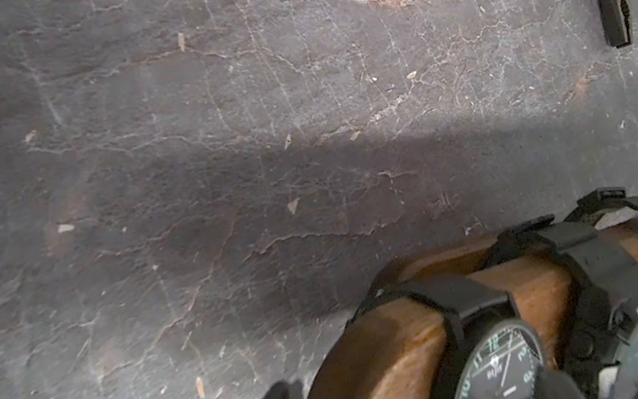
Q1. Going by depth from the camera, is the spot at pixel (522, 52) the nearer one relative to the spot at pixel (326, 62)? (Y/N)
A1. N

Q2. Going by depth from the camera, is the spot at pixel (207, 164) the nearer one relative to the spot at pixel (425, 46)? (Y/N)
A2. Y

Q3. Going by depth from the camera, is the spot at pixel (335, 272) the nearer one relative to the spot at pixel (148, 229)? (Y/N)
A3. N

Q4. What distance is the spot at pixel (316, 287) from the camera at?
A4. 224 millimetres

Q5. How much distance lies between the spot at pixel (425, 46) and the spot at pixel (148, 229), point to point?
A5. 155 millimetres

